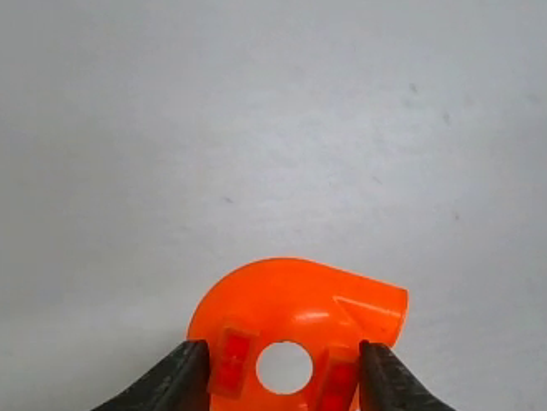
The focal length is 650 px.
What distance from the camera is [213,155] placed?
0.906ft

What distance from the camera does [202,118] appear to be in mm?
277

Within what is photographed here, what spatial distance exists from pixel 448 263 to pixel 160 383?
199 mm

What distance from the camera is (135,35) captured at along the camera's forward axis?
27.7cm

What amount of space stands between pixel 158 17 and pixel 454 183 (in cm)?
14.4

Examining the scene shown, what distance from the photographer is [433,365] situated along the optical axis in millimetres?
279

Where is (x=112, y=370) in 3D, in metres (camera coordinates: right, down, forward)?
(-0.065, 0.067, 0.260)

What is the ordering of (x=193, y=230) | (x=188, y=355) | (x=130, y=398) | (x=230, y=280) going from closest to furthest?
(x=130, y=398) → (x=188, y=355) → (x=230, y=280) → (x=193, y=230)

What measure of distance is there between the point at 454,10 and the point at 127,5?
0.142m

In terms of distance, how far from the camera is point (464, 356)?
0.282 metres

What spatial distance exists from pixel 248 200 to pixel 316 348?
0.136m

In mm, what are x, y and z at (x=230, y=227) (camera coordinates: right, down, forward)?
(-18, 10, 274)

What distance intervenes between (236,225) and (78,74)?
0.286 ft

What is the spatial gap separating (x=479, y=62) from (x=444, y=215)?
0.072m

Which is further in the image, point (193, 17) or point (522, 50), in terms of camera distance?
point (522, 50)

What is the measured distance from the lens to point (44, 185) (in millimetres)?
265

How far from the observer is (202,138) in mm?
276

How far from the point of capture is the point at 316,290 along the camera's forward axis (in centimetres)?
15.0

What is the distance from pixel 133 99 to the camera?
27.4 cm

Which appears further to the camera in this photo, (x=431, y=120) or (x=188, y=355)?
(x=431, y=120)

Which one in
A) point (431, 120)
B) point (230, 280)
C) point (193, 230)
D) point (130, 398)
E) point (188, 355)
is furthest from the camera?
point (431, 120)

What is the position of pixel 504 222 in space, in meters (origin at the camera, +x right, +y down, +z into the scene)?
(0.105, 0.008, 0.292)

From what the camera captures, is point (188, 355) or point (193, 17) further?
point (193, 17)
